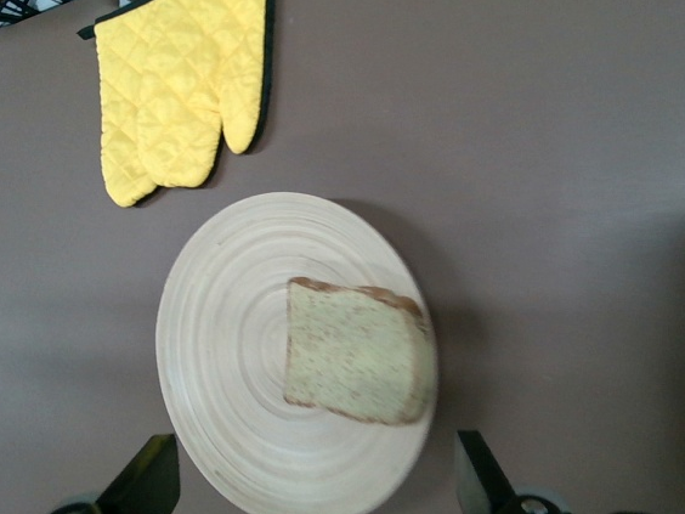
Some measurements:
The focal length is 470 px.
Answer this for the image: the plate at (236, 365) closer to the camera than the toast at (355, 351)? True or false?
False
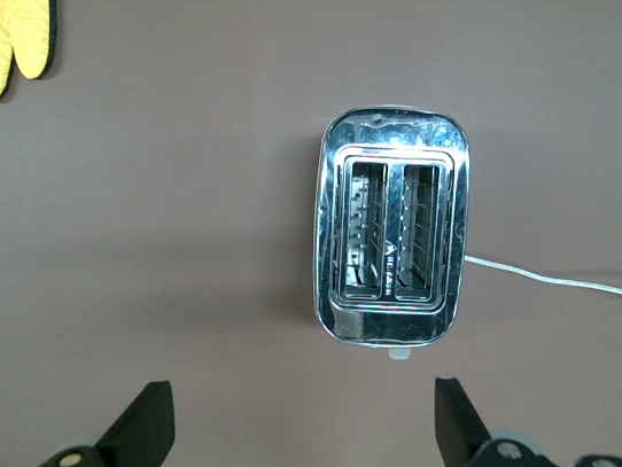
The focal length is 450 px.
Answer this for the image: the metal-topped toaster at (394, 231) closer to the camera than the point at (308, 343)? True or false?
True
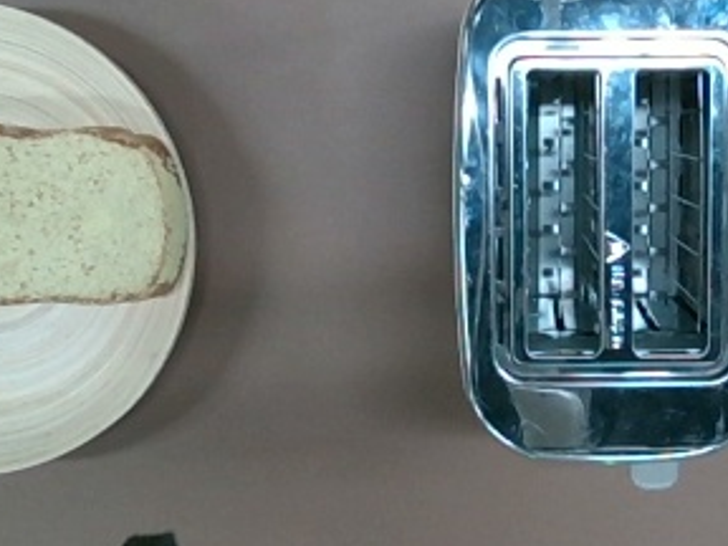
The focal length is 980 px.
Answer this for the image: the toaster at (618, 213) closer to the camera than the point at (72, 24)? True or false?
True
